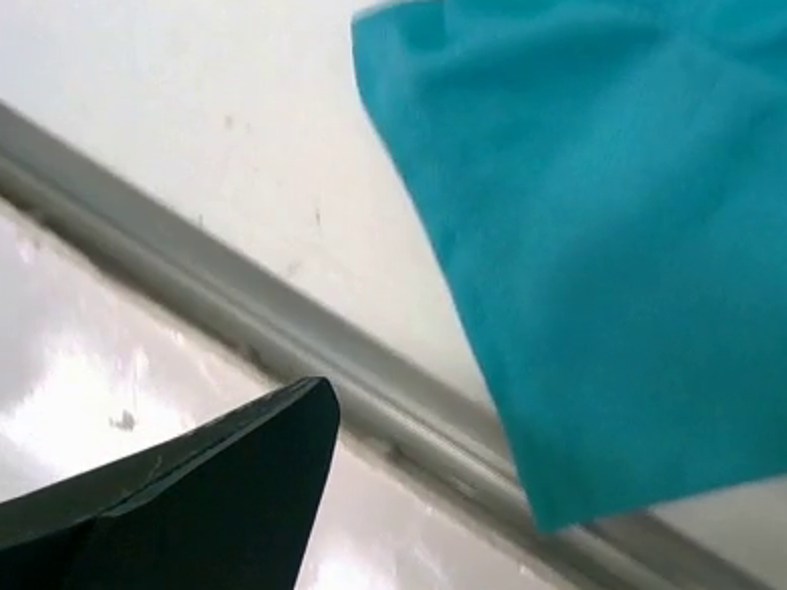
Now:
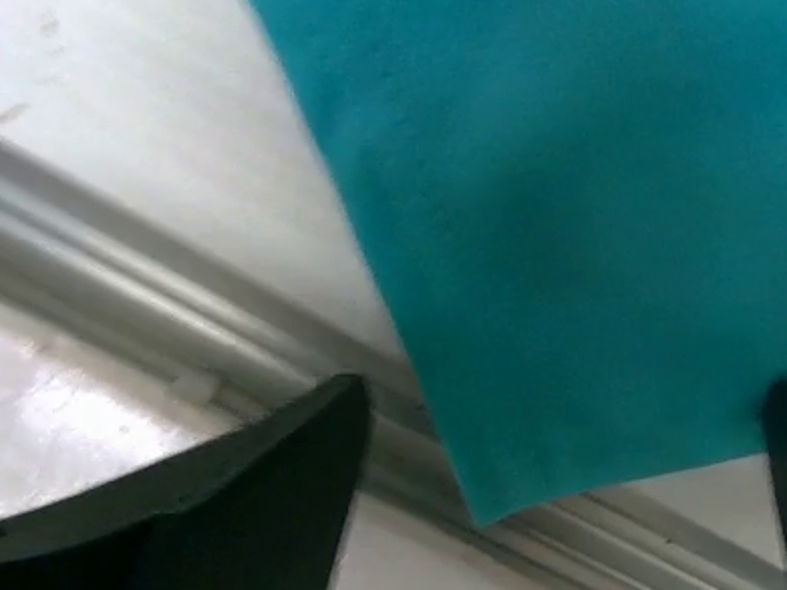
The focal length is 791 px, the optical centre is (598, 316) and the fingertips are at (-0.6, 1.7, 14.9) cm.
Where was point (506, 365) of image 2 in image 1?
[559, 412]
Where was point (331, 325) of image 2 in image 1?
[458, 393]
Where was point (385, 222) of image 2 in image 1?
[478, 316]
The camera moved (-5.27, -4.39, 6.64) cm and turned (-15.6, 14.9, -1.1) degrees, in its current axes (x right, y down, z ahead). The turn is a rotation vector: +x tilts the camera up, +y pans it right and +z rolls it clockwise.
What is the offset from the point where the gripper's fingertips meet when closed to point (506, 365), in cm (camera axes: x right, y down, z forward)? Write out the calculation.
Same point in image 1: (559, 412)
Lens distortion: small
With the camera's turn undone = (559, 412) rotated by (15.6, -14.9, 1.1) degrees = (343, 190)
Shift in y = 190 - 365 = -175 px
Pixels from centre = 190 - 316 = -126 px
Depth = (focal length · move down - pixels from centre · move ahead) / shift = (791 · (-4.39) - (-126) · 6.64) / (-175) = (-3472.49 - (-836.64)) / (-175) = -2635.85 / (-175) = 15.1 cm
Right of the camera = (x - centre x) · depth / focal length = (506 - 598) · 15.1 / 791 = -1.8 cm
Down from the camera = (y - centre y) · depth / focal length = (365 - 316) · 15.1 / 791 = 0.9 cm
Offset = (right, down, depth) - fingertips = (-1.8, 0.9, 15.1) - (-0.6, 1.7, 14.9) = (-1.2, -0.8, 0.2) cm
Between the fingers? maybe
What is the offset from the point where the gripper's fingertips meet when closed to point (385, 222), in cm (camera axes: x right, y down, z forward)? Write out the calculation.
Same point in image 1: (478, 316)
Lens distortion: small
With the camera's turn undone = (478, 316) rotated by (15.6, -14.9, 1.1) degrees = (245, 80)
Shift in y = 80 - 222 = -142 px
Pixels from centre = 80 - 316 = -236 px
Depth = (focal length · move down - pixels from centre · move ahead) / shift = (791 · (-4.39) - (-236) · 6.64) / (-142) = (-3472.49 - (-1567.04)) / (-142) = -1905.45 / (-142) = 13.4 cm
Right of the camera = (x - centre x) · depth / focal length = (385 - 598) · 13.4 / 791 = -3.6 cm
Down from the camera = (y - centre y) · depth / focal length = (222 - 316) · 13.4 / 791 = -1.6 cm
Offset = (right, down, depth) - fingertips = (-3.6, -1.6, 13.4) - (-0.6, 1.7, 14.9) = (-3.0, -3.3, -1.5) cm
Between the fingers? no
